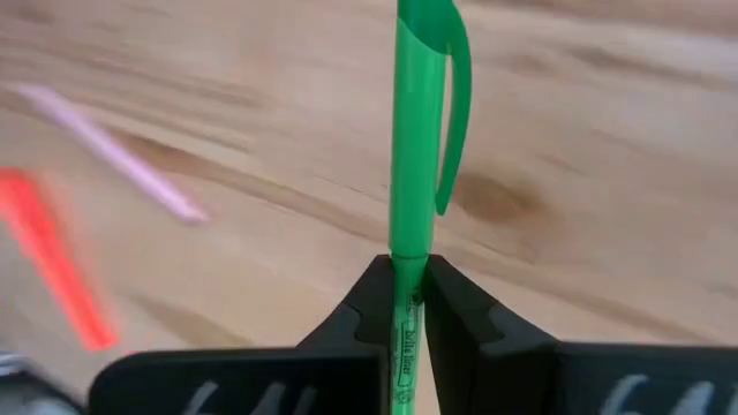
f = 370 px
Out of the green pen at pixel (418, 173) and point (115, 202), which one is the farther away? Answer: point (115, 202)
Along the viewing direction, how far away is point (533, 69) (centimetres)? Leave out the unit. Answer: 12.9
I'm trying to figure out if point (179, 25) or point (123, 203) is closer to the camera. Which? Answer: point (179, 25)
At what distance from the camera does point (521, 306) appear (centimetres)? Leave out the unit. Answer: 15.0
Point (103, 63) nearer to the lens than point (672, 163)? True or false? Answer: False
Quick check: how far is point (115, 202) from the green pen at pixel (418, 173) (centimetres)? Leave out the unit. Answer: 21.8
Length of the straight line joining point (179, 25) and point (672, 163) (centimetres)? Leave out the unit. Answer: 21.5
